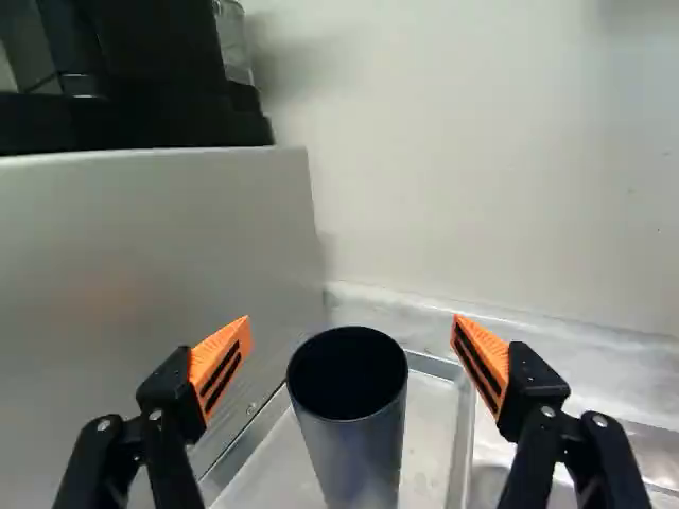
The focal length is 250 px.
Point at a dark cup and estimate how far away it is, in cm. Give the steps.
Pixel: (359, 445)
Edge pixels: (297, 417), (404, 417)
Apparent span = 404 - 297 = 107 px
Actual span ≈ 7.1 cm
Distance from the camera = focal length · actual span / apparent span = 250 · 7.1 / 107 = 16.6 cm
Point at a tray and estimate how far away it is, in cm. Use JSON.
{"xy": [430, 423], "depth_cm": 31.2}
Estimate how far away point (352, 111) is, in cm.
35.3
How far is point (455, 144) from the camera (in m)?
0.315
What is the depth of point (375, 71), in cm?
32.3
